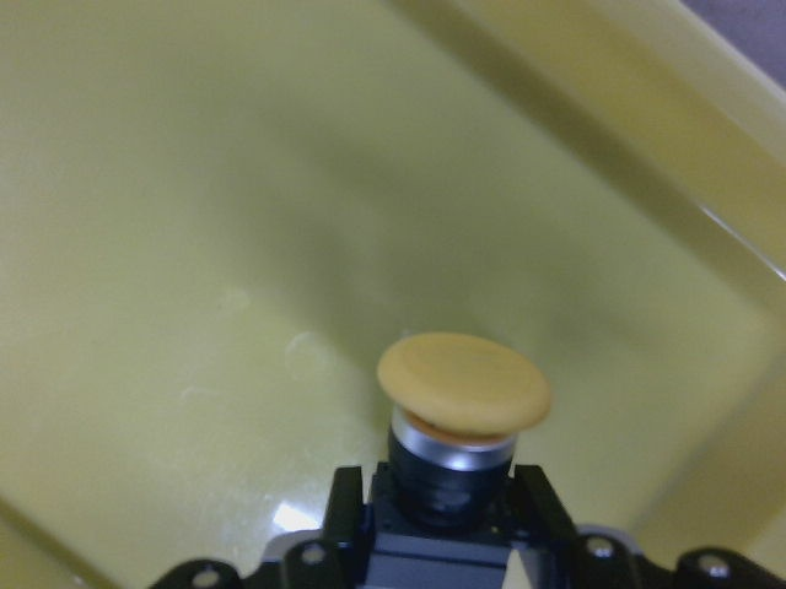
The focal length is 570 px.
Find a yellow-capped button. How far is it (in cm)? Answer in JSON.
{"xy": [468, 385], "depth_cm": 12.6}
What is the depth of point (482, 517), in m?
0.126
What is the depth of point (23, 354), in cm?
18.6
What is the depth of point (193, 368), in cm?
18.3
